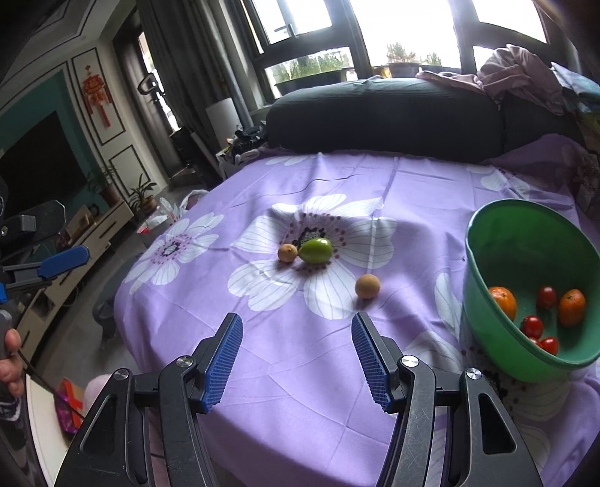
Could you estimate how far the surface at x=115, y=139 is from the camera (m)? 1.583 m
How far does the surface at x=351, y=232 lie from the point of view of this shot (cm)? 30.0 cm
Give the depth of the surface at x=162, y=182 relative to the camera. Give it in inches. 86.3 in
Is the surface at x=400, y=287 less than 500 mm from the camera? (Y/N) Y
